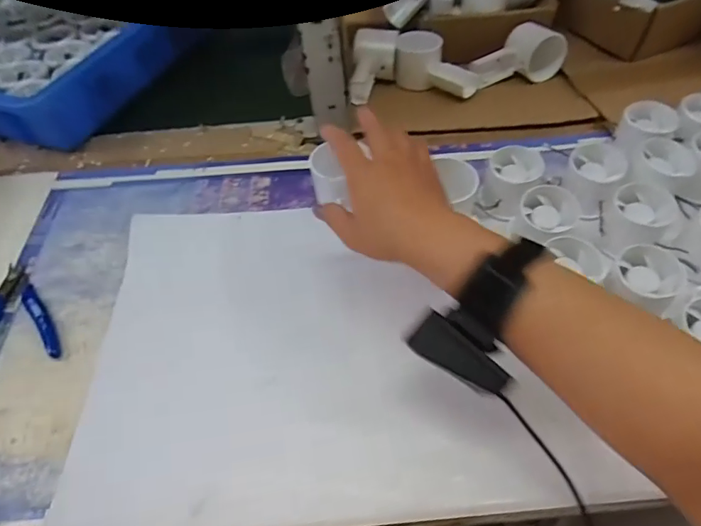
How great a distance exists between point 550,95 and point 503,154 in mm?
180

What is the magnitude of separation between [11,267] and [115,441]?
8.93 inches

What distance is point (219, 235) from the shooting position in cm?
46.2

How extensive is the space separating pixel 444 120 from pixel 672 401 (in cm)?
41.3

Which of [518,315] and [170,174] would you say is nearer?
[518,315]

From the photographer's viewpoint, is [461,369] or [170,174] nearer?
[461,369]

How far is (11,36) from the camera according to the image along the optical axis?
25.54 inches

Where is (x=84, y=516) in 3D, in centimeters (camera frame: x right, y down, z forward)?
(-18.3, 17.6, 33.0)

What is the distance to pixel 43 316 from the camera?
0.424m

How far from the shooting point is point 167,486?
0.337 meters

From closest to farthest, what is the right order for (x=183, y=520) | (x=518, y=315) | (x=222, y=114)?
(x=518, y=315)
(x=183, y=520)
(x=222, y=114)

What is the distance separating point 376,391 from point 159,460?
0.168 metres

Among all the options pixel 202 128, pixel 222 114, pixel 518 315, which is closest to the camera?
pixel 518 315

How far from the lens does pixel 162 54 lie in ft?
2.120

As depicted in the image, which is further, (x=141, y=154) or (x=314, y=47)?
(x=141, y=154)

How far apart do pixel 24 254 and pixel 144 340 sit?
0.607 feet

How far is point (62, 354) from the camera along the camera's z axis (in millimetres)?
406

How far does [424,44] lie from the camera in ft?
1.868

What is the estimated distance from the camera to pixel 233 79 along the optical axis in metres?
0.808

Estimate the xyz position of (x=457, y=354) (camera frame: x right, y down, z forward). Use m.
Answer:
(0.069, 0.059, 0.293)

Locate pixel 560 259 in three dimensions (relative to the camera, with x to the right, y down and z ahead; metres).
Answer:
(0.178, -0.003, 0.378)

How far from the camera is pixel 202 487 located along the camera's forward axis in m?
0.338

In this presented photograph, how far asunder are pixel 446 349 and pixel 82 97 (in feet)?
1.730
